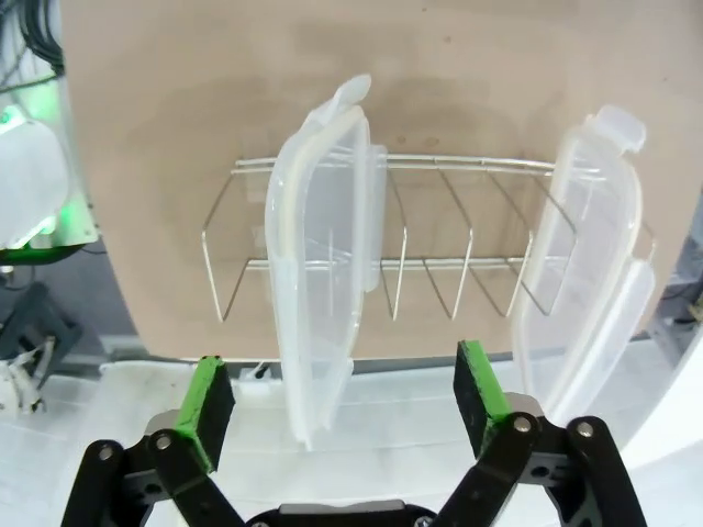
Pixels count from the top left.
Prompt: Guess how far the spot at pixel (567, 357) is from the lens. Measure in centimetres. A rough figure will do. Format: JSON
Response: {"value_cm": 20}

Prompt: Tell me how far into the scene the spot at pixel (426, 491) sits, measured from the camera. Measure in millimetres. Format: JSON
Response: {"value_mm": 1179}

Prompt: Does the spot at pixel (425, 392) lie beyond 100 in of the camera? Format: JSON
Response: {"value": false}

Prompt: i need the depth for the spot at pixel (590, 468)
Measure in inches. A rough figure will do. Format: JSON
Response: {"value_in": 3}

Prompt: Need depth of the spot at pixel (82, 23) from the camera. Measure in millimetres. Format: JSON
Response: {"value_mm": 209}

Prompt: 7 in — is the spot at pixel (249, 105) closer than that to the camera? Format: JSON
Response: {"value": false}

